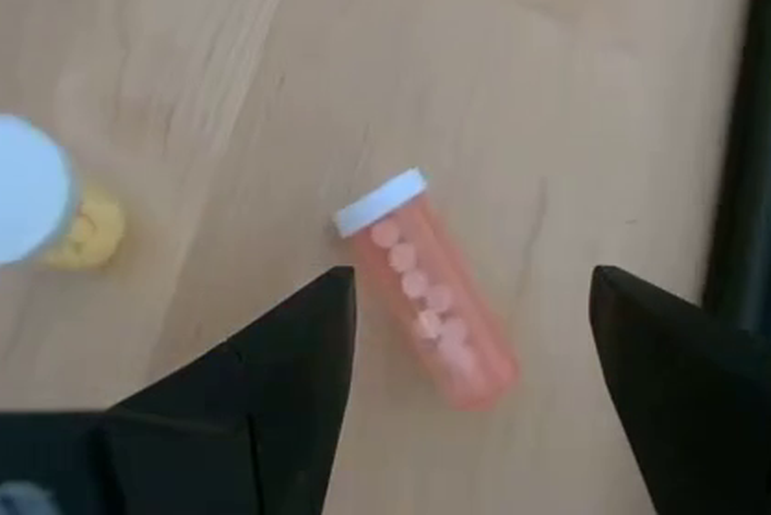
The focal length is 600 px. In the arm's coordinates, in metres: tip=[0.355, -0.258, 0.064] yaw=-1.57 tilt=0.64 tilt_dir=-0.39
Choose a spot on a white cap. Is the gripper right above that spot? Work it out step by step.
White cap: at (382, 202)
Going straight down, the gripper lands at: (401, 297)
Error right in the image ~ -0.007 m
Error up in the image ~ 0.024 m
Image right, in the arm's axes = (cos(yaw), sin(yaw)) = (cos(-1.57), sin(-1.57)) = (0.001, -1.000)
Image up, in the arm's axes = (-sin(yaw), cos(yaw)) = (1.000, 0.001)
Move = error right * image right + error up * image up = -0.007 * (0.001, -1.000) + 0.024 * (1.000, 0.001) = (0.024, 0.007) m
Target = tip + move = (0.355, -0.258) + (0.024, 0.007) = (0.379, -0.251) m
Distance to move = sqrt(0.024**2 + 0.007**2) = 0.025 m
Lined up (within 0.02 m)? 0.025 >= 0.02, so no
